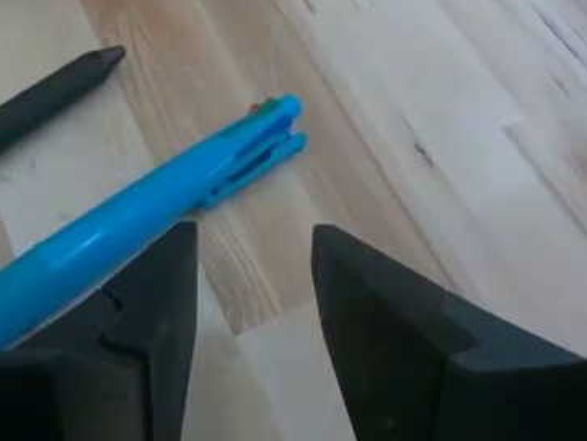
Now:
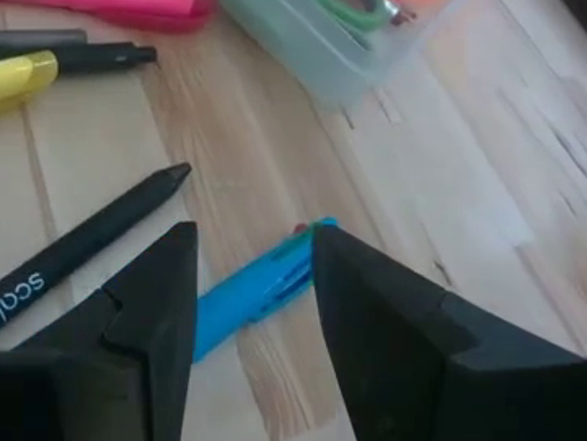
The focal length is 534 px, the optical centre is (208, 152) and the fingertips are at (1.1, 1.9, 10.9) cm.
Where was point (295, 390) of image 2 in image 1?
[258, 275]
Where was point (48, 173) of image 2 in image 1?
out of view
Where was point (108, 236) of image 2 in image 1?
[30, 120]
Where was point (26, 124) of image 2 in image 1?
out of view
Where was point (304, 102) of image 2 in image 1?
out of view
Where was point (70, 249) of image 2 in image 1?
out of view
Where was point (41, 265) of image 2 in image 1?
out of view
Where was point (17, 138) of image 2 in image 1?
out of view
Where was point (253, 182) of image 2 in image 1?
[200, 66]
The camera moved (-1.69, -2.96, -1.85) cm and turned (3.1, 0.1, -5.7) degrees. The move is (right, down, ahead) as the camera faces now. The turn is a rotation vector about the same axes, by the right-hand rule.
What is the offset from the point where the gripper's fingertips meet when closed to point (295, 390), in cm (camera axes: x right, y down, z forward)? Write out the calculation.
Same point in image 1: (258, 275)
Lens distortion: small
With the camera's turn undone = (258, 275) rotated by (-3.1, -0.1, 5.7) degrees = (244, 310)
Disparity in y = 310 - 390 = -80 px
Pixels from centre = 310 - 152 = 158 px
Depth = (focal length × move down - pixels from centre × move ahead) / disparity = (534 × (-2.96) - 158 × (-1.85)) / (-80) = (-1580.64 - (-292.3)) / (-80) = -1288.34 / (-80) = 16.1 cm
Right of the camera = (x - centre x) × depth / focal length = (295 - 208) × 16.1 / 534 = 2.6 cm
Down from the camera = (y - centre y) × depth / focal length = (390 - 152) × 16.1 / 534 = 7.2 cm
Offset = (right, down, depth) - fingertips = (2.6, 7.2, 16.1) - (1.1, 1.9, 10.9) = (1.5, 5.3, 5.2) cm
Would closing now pinch that exact spot? no
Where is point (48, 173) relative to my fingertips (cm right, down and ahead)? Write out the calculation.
Same point in image 1: out of view, so can't triangulate
Depth by eye ≈ 16.4 cm
Right of the camera = (x - centre x) × depth / focal length = (48 - 208) × 16.4 / 534 = -4.9 cm
Down from the camera = (y - centre y) × depth / focal length = (173 - 152) × 16.4 / 534 = 0.6 cm
Offset = (right, down, depth) - fingertips = (-4.9, 0.6, 16.4) - (1.1, 1.9, 10.9) = (-6.0, -1.3, 5.5) cm
Would closing now pinch that exact spot? no
